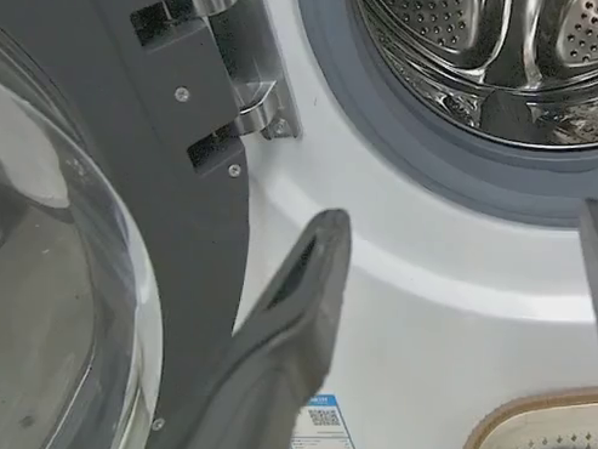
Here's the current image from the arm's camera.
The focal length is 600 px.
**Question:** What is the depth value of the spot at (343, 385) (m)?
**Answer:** About 0.549 metres.

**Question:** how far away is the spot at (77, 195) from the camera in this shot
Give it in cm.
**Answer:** About 31.1 centimetres.

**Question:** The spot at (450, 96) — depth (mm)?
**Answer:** About 478 millimetres.

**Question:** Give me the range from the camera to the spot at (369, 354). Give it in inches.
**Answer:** About 20.3 inches.

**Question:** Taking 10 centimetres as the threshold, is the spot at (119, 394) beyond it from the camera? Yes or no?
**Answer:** Yes.

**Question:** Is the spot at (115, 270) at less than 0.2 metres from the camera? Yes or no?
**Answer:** No.

